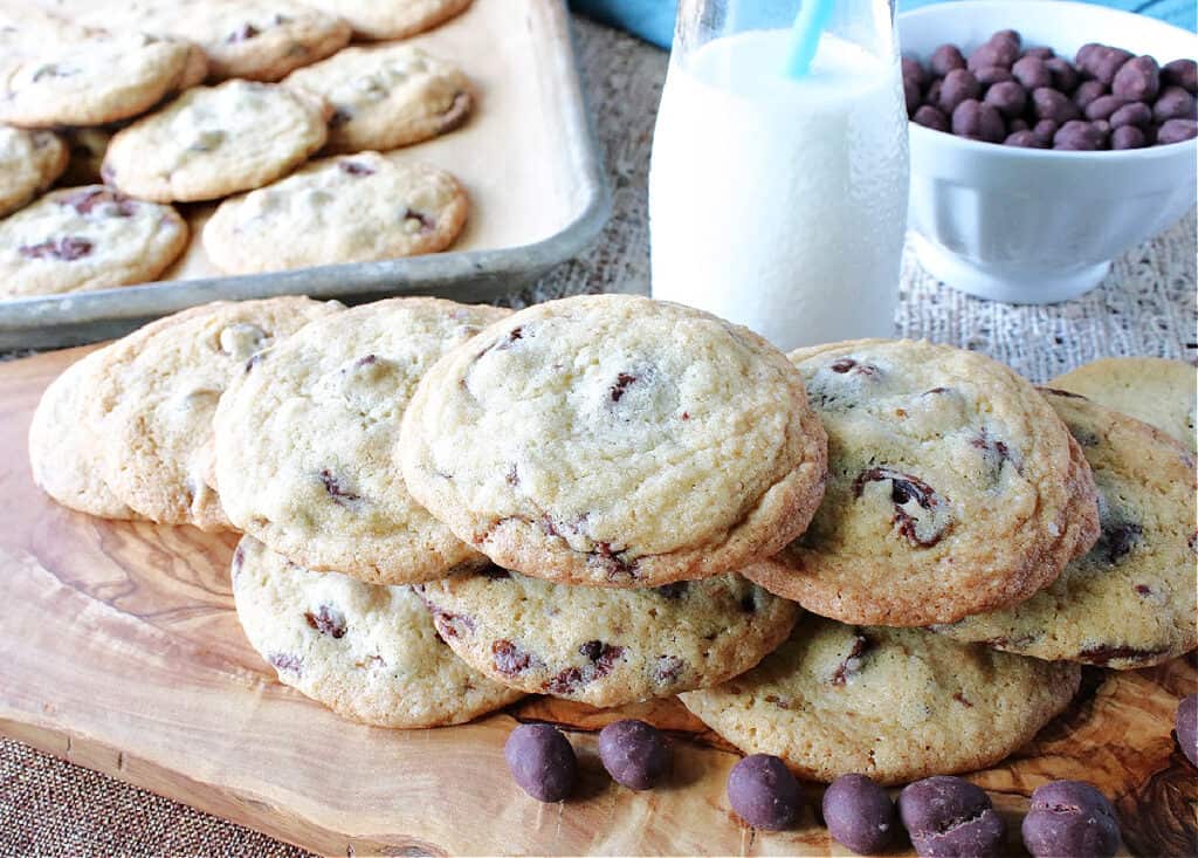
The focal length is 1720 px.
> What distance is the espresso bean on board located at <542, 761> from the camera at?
around 28.2 centimeters
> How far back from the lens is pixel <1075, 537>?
around 27.5 centimeters
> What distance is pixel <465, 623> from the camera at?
around 28.8 centimeters
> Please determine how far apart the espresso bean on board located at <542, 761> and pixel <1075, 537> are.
around 9.3 centimeters
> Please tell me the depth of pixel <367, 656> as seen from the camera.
around 29.9 centimeters
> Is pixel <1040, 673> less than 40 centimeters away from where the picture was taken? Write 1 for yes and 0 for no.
1
